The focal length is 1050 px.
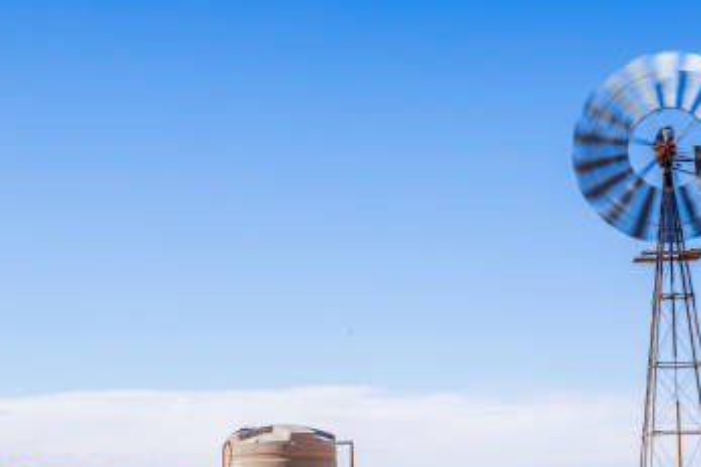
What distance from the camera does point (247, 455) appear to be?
26.5 metres

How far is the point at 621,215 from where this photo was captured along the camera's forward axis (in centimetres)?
2881

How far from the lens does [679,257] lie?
91.7 ft

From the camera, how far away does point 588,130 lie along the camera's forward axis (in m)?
28.5

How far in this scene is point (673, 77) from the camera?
26984mm

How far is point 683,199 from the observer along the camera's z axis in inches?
1119

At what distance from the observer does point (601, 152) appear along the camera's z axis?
2855 centimetres

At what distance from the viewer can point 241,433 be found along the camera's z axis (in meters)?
26.8

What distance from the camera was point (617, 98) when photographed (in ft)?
91.3
